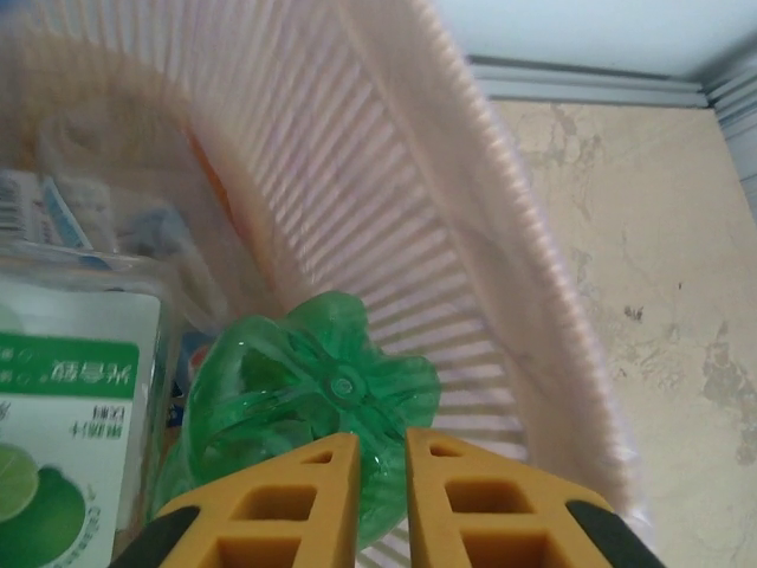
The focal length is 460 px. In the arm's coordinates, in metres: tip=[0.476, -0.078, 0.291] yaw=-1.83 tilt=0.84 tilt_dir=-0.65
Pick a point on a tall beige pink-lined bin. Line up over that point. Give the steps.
Tall beige pink-lined bin: at (369, 166)
Where the gripper would land: (230, 429)
Offset right in the picture ≈ -0.001 m
Offset up in the picture ≈ 0.067 m
Picture right, in the arm's axes = (cos(yaw), sin(yaw)) = (cos(-1.83), sin(-1.83)) = (-0.256, -0.967)
Picture up, in the arm's axes = (-sin(yaw), cos(yaw)) = (0.967, -0.256)
Move = offset right · picture right + offset up · picture up = -0.001 · (-0.256, -0.967) + 0.067 · (0.967, -0.256) = (0.065, -0.016) m
New position = tip + move = (0.476, -0.078) + (0.065, -0.016) = (0.541, -0.094) m
Length of the move = √(0.065² + (-0.016)²) = 0.067 m
Already lined up (within 0.02 m)? 0.067 ≥ 0.02, so no
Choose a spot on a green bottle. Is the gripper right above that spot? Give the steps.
Green bottle: at (285, 383)
Where the gripper would land: (230, 429)
Offset right in the picture ≈ -0.014 m, after correcting for the viewing angle (in raw pixels, the point is right of the landing spot)
Offset up in the picture ≈ 0.014 m
Picture right, in the arm's axes = (cos(yaw), sin(yaw)) = (cos(-1.83), sin(-1.83)) = (-0.256, -0.967)
Picture up, in the arm's axes = (-sin(yaw), cos(yaw)) = (0.967, -0.256)
Move = offset right · picture right + offset up · picture up = -0.014 · (-0.256, -0.967) + 0.014 · (0.967, -0.256) = (0.017, 0.010) m
New position = tip + move = (0.476, -0.078) + (0.017, 0.010) = (0.493, -0.068) m
Length of the move = √(0.017² + 0.010²) = 0.01972 m
Lined up (within 0.02 m)? 0.01972 < 0.02, so yes
